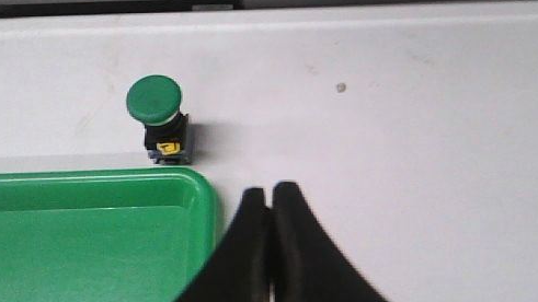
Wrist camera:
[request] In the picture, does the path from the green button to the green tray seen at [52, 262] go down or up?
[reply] down
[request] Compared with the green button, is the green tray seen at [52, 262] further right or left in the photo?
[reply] left
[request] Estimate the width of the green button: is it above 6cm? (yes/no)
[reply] no
